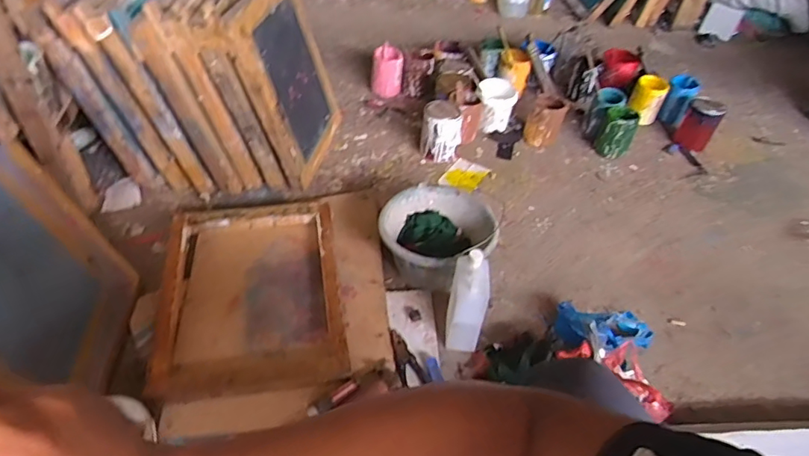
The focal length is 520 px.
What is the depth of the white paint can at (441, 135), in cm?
144.1
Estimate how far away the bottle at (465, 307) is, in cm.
103.2
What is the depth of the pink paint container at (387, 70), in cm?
173.1
